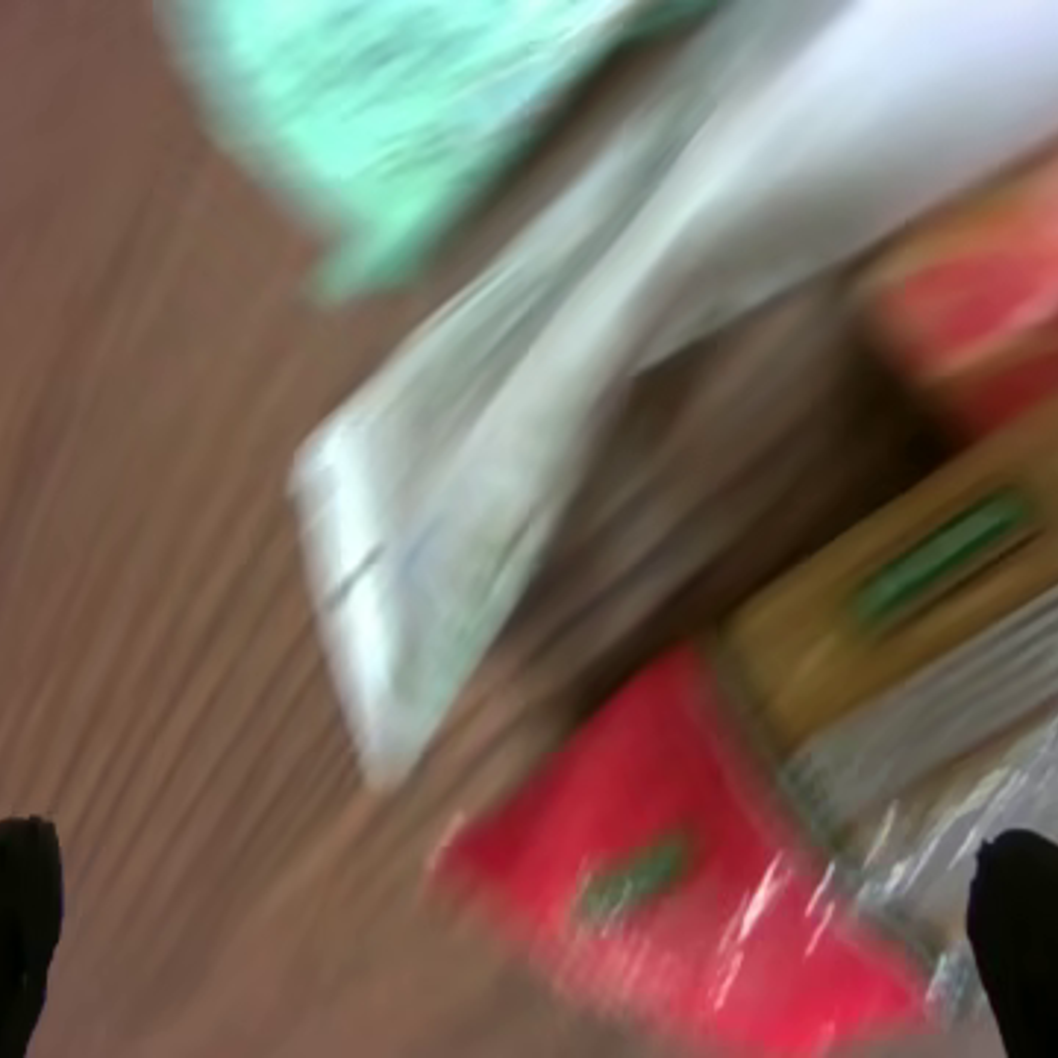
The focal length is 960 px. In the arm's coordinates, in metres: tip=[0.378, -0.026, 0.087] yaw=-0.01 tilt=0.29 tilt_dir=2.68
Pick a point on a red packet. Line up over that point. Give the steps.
Red packet: at (692, 880)
Spot straight below the gripper: (660, 553)
Offset right in the picture: about 0.014 m
Offset up in the picture: about -0.038 m
Picture right, in the arm's axes = (cos(yaw), sin(yaw)) = (cos(-0.01), sin(-0.01)) = (1.000, -0.010)
Picture up, in the arm's axes = (-sin(yaw), cos(yaw)) = (0.010, 1.000)
Move = offset right * picture right + offset up * picture up = 0.014 * (1.000, -0.010) + (-0.038) * (0.010, 1.000) = (0.014, -0.038) m
Goal = tip + move = (0.378, -0.026) + (0.014, -0.038) = (0.392, -0.064) m
Distance to move = sqrt(0.014^2 + (-0.038)^2) = 0.040 m
Lined up already (within 0.02 m)? 0.040 >= 0.02, so no
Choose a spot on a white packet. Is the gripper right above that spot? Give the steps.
White packet: at (559, 442)
Spot straight below the gripper: (660, 553)
Offset right in the picture: about -0.020 m
Offset up in the picture: about 0.022 m
Picture right, in the arm's axes = (cos(yaw), sin(yaw)) = (cos(-0.01), sin(-0.01)) = (1.000, -0.010)
Picture up, in the arm's axes = (-sin(yaw), cos(yaw)) = (0.010, 1.000)
Move = offset right * picture right + offset up * picture up = -0.020 * (1.000, -0.010) + 0.022 * (0.010, 1.000) = (-0.020, 0.022) m
Goal = tip + move = (0.378, -0.026) + (-0.020, 0.022) = (0.358, -0.004) m
Distance to move = sqrt((-0.020)^2 + 0.022^2) = 0.030 m
Lined up (within 0.02 m)? 0.030 >= 0.02, so no
